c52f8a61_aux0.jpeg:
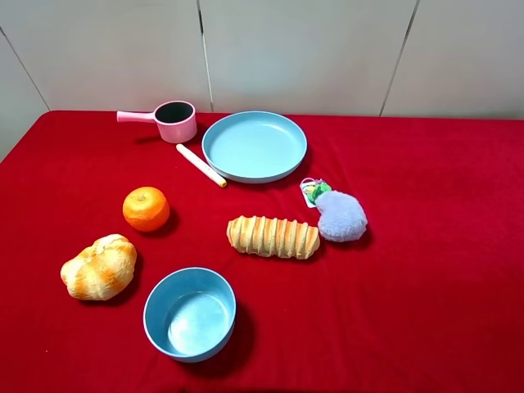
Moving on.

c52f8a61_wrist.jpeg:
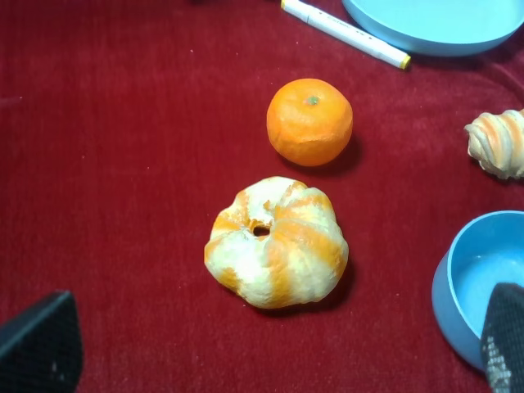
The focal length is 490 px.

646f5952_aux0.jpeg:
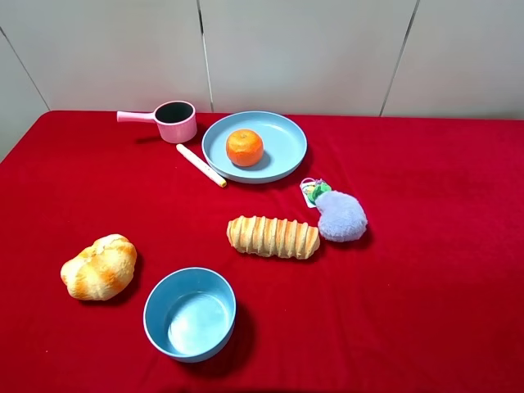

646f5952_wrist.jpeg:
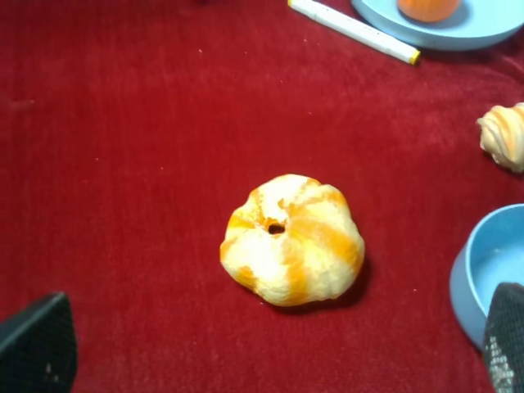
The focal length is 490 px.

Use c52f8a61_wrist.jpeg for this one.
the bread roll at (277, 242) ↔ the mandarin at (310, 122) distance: 107 millimeters
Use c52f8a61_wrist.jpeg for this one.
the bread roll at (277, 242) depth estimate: 348 millimeters
